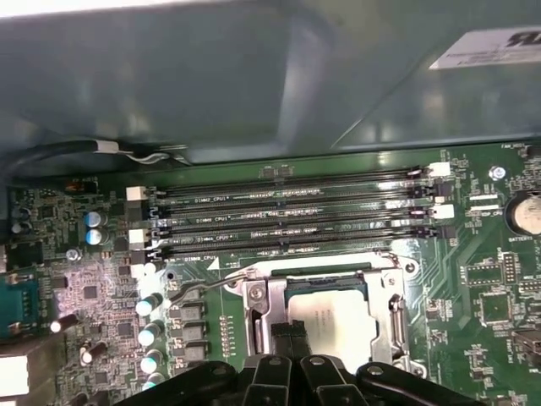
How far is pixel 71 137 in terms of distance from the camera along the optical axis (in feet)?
0.394

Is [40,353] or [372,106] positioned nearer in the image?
[372,106]

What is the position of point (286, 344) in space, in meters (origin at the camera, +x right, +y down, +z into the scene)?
(0.007, 0.055, 0.134)

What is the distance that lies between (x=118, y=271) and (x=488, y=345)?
7.89 inches

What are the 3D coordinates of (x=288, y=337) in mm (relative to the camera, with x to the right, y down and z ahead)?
(8, 55, 140)

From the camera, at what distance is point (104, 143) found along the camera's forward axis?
0.131m

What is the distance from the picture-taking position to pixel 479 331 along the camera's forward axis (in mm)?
178

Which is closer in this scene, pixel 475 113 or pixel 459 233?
pixel 475 113

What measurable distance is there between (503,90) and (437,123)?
35 millimetres

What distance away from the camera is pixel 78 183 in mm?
167

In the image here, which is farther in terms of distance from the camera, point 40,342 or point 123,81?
point 40,342

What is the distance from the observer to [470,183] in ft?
0.588

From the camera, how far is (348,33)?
0.061m

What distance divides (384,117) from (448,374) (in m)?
0.145

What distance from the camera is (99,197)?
6.93 inches

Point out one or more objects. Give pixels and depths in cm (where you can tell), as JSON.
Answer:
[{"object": "thin wire lever", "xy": [206, 286]}, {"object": "coin battery", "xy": [526, 212], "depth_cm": 17.4}, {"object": "green motherboard", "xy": [482, 313], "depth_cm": 17.8}, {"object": "cpu", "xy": [337, 326], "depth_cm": 16.9}]

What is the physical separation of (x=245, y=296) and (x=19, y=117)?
121 mm

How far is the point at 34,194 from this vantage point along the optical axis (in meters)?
0.176
